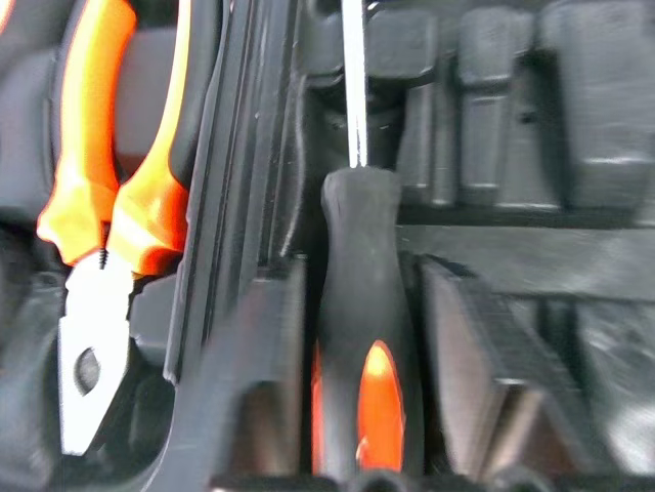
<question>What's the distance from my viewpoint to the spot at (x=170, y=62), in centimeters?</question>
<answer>11.6 centimeters</answer>
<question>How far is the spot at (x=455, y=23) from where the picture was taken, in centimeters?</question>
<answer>10.5 centimeters</answer>
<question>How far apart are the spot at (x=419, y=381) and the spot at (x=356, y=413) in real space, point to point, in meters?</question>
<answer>0.015 meters</answer>
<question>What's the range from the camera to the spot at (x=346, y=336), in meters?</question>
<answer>0.078 meters</answer>
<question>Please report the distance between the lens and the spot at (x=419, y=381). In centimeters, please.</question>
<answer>8.1 centimeters</answer>
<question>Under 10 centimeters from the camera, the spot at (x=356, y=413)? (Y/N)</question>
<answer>Y</answer>
